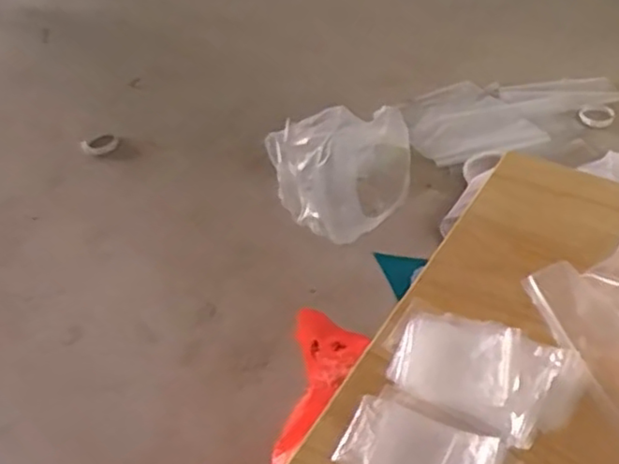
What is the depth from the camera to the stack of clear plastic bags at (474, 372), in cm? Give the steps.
Opposite edges: (396, 341), (572, 413)
Real size parallel to the image plane ≈ 17.4 cm
Size in pixels = √((572 - 396)² + (413 - 341)²) = 190 px
Focal length ≈ 650 px
Depth = focal length · real size / size in pixels = 650 · 17.4 / 190 = 59.5 cm
